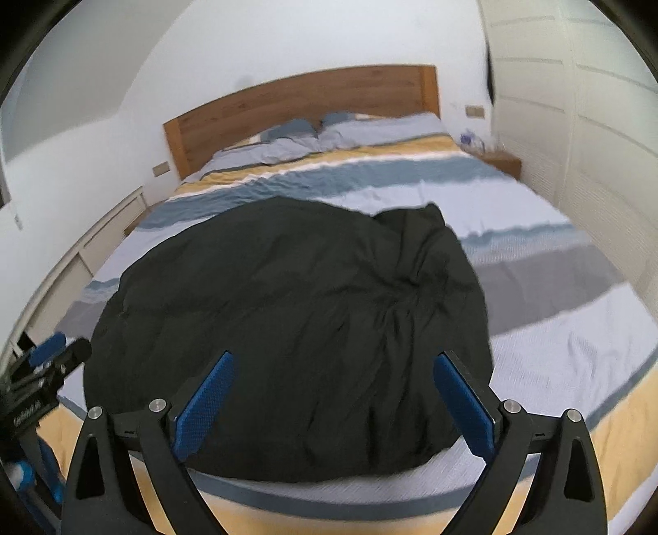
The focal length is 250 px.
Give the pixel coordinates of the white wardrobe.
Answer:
[575, 124]

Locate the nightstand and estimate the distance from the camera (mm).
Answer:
(501, 162), 1163 mm

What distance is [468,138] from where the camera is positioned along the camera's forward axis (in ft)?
4.328

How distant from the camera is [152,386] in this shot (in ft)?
0.562

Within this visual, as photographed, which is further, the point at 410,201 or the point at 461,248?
the point at 410,201

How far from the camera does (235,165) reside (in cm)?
118.0

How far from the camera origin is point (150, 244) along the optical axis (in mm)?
703

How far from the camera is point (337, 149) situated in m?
1.128

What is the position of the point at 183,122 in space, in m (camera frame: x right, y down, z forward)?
(-1.001, -1.038, 1.218)

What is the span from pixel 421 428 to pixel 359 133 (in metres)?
1.275

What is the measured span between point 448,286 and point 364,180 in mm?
632

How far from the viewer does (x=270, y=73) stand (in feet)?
3.603

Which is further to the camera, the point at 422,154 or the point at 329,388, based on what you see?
the point at 422,154

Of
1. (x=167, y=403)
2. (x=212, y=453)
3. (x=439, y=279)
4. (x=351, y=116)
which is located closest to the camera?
(x=167, y=403)

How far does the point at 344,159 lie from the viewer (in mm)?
1012

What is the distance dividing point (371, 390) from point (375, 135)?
123.9 centimetres

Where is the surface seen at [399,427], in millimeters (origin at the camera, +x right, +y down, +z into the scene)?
(46, 105, 155)

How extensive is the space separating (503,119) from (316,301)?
6.082 feet

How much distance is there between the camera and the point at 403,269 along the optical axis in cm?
25.9
